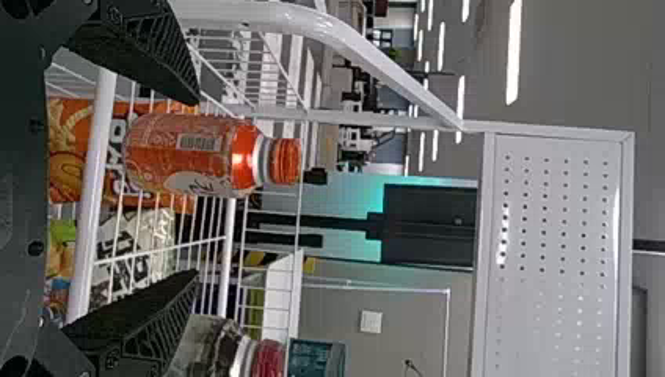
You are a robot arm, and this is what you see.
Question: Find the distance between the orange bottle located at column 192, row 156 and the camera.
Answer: I'd estimate 247 mm.

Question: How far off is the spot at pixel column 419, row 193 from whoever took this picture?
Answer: It's 1405 mm away.

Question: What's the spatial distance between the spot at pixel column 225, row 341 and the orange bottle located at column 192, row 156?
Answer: 140 mm or so.

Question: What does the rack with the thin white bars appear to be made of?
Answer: It appears to be made of white-coated metal wire.

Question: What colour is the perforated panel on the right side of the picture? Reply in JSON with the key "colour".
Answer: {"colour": "white"}

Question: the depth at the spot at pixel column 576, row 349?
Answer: The camera is 429 mm from the spot at pixel column 576, row 349.

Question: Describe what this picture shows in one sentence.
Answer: A sideways view from a gripper camera shows drink bottles and snack packets by a white wire rack, with a large indoor room behind.

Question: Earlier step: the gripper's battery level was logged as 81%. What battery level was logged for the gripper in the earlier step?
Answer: 81%

